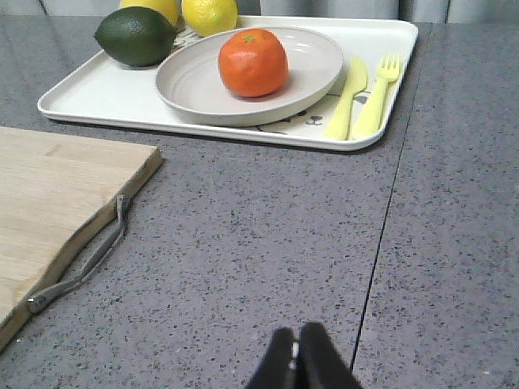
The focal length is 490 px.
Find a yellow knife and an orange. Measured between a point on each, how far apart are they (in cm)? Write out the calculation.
Yellow knife: pixel (337, 127), depth: about 46.2 cm
Orange: pixel (253, 60), depth: about 48.0 cm
Offset across the image: about 10.6 cm
Depth offset = 48.0 - 46.2 = 1.8 cm
Total distance = sqrt(offset across the image^2 + depth offset^2) = sqrt(10.6^2 + 1.8^2) = 10.8 cm
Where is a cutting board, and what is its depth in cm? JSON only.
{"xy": [51, 187], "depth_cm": 41.7}
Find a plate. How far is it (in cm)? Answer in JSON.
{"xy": [191, 87], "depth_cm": 55.4}
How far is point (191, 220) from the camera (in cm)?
39.5
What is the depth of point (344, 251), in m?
0.355
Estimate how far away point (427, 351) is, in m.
0.292
